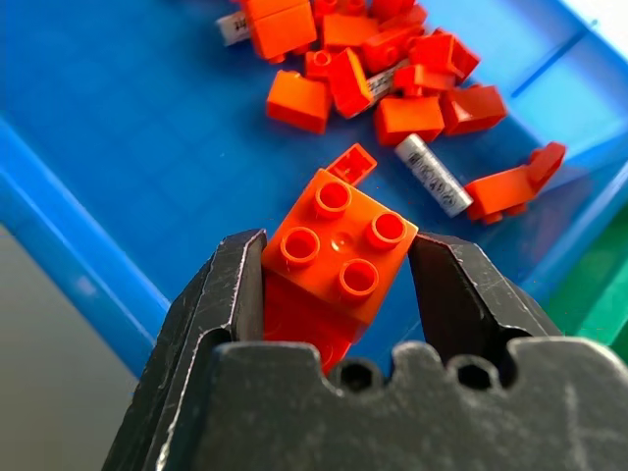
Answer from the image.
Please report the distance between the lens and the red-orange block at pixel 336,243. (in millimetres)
approximately 101 mm
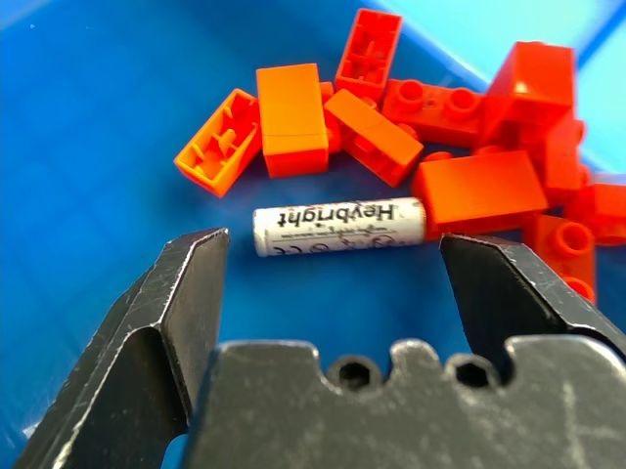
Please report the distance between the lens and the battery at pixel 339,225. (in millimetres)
approximately 110 mm
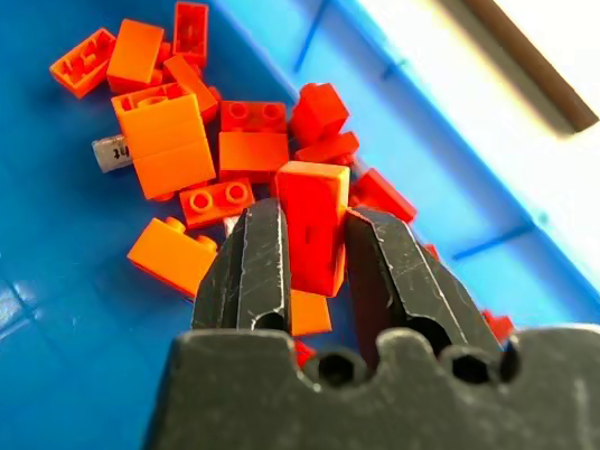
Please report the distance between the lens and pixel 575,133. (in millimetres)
approximately 246 mm
